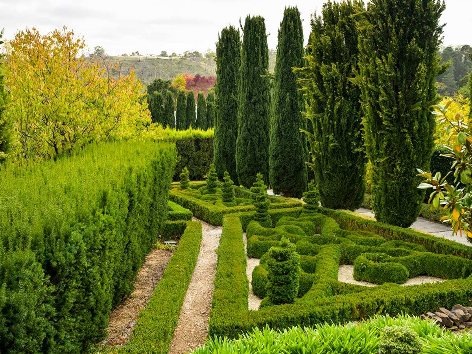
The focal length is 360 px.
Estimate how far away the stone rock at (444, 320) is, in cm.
441.4
